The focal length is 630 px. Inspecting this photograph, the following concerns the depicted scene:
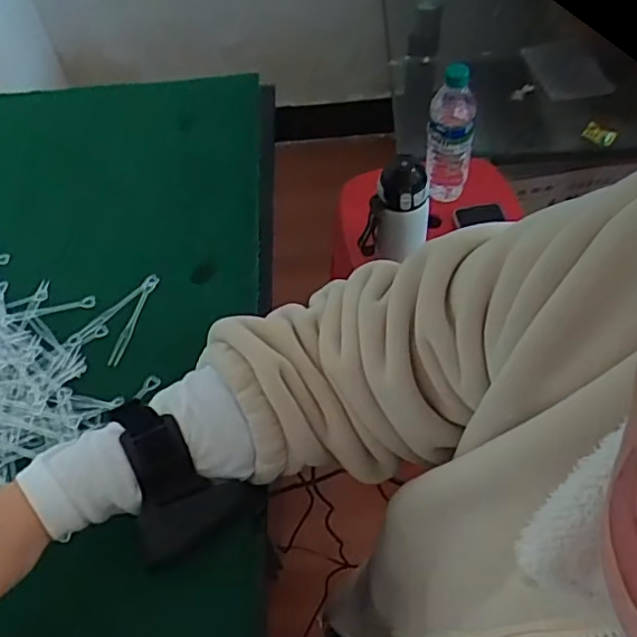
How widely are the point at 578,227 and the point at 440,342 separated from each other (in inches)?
3.77

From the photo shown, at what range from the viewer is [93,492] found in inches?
14.57

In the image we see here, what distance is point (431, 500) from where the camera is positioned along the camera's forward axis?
363mm

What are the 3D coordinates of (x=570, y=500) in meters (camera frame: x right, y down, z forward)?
(0.075, 0.054, 0.186)

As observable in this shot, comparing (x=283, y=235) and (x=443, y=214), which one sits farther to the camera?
(x=283, y=235)

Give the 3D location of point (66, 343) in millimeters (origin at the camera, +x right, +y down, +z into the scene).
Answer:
(-207, 21, 514)

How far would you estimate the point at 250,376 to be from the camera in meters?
0.402

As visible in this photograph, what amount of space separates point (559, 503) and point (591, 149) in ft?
3.323

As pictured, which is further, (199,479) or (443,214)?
(443,214)

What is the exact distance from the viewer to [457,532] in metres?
0.338

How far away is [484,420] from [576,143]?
2.908 ft

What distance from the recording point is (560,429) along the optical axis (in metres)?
0.268

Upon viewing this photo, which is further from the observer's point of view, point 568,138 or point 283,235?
point 283,235

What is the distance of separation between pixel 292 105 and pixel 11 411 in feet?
4.369

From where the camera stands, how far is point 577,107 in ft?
3.507

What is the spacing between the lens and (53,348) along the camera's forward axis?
1.686 feet

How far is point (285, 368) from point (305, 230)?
4.293 feet

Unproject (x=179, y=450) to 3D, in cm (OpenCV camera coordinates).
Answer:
(-8.8, 8.4, 39.5)

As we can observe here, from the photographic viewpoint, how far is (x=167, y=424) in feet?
1.300

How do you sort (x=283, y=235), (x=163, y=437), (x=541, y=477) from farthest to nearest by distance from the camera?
(x=283, y=235), (x=163, y=437), (x=541, y=477)

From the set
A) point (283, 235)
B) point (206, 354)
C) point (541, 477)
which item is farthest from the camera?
point (283, 235)

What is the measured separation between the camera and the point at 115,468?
0.377 m
